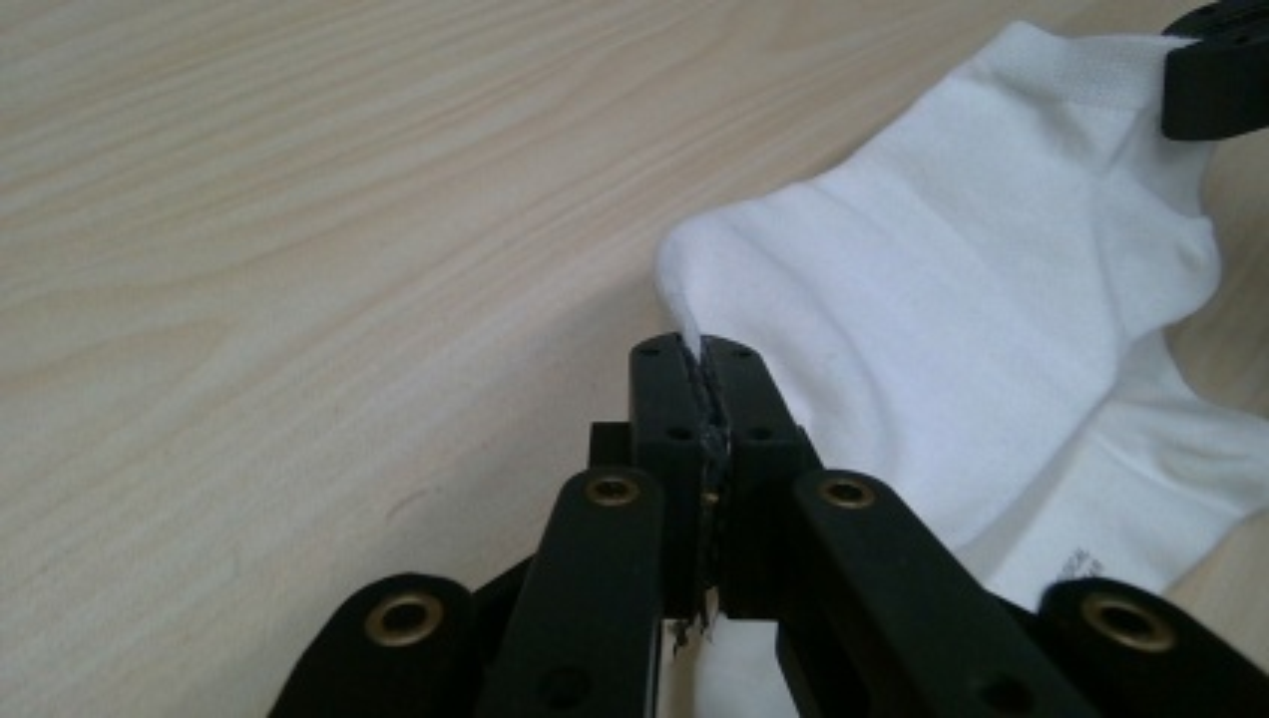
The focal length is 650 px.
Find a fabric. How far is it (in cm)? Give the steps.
Position in the image: (953, 285)
Edges: (893, 124), (1169, 580)
Size in pixels = √((1169 − 893)² + (580 − 124)²) = 533 px
Physical size ≈ 13.6 cm
Distance from the camera = focal length × physical size / size in pixels = 650 × 13.6 / 533 = 16.6 cm
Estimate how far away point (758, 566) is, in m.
0.080
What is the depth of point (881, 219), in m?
0.175
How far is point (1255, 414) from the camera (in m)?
0.192
